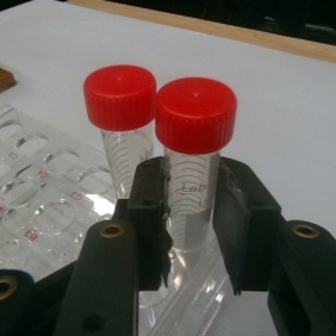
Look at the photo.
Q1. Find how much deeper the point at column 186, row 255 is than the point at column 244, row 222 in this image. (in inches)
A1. 0.9 inches

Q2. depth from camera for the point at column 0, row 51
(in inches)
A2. 16.8 inches

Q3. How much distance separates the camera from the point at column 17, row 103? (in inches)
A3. 12.7 inches

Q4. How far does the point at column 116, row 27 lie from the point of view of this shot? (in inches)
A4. 18.5 inches

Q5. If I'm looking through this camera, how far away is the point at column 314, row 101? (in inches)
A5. 11.7 inches

